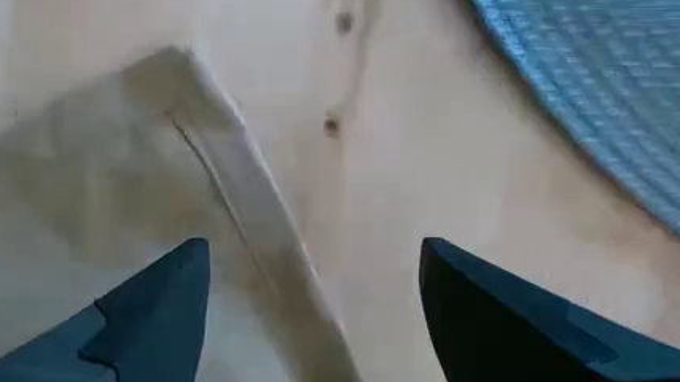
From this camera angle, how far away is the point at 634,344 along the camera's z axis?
0.229ft

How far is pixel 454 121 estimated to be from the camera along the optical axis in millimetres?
136

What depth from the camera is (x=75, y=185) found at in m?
0.123

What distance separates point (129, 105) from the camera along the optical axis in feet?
0.406

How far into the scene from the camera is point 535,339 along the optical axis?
7.3 centimetres

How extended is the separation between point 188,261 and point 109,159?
0.053 metres

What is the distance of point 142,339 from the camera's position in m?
0.062

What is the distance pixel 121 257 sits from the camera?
0.126 m

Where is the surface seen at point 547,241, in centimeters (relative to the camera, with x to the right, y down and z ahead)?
(5.3, 1.3, 14.1)

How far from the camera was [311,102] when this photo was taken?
5.14 inches

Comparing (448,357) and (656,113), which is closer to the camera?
(448,357)

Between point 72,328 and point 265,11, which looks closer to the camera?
point 72,328

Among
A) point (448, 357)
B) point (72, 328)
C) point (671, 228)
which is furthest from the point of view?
point (671, 228)

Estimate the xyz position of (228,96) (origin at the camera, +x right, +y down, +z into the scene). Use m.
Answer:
(-0.028, -0.024, 0.128)

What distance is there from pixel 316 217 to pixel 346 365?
0.039 metres

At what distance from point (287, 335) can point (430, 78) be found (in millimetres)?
75

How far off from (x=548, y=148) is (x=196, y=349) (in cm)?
10.0

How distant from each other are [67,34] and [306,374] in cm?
10.6

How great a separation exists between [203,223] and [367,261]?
0.141ft

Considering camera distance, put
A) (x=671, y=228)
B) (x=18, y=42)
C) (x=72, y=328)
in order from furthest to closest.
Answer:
(x=671, y=228) > (x=18, y=42) > (x=72, y=328)

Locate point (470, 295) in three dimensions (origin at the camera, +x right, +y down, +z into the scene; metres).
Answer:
(0.021, 0.017, 0.088)

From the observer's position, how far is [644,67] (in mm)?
141

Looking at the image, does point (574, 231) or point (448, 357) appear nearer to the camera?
point (448, 357)
